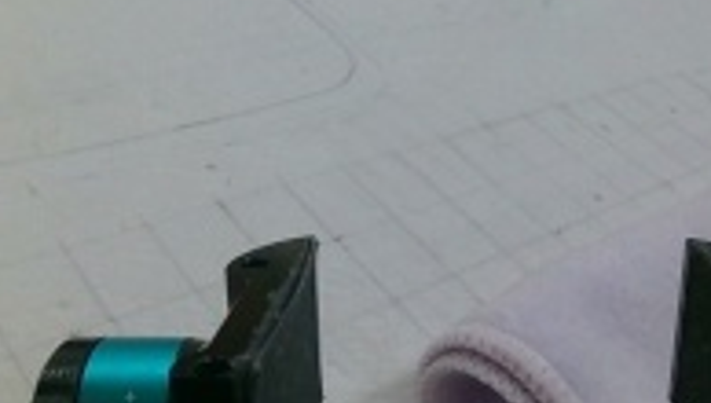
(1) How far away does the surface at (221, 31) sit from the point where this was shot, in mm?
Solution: I'd estimate 273 mm.
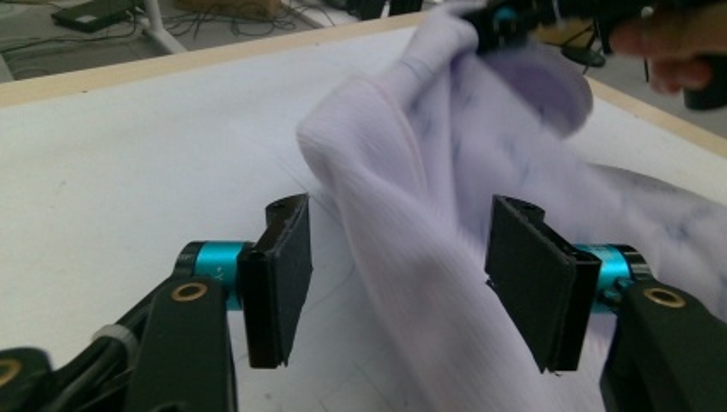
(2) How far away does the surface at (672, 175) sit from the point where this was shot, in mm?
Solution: I'd estimate 292 mm.
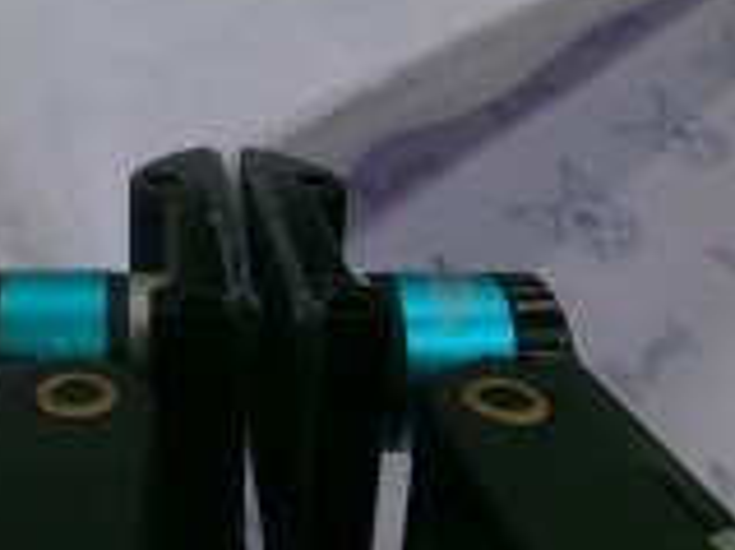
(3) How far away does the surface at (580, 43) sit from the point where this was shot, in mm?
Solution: I'd estimate 301 mm.
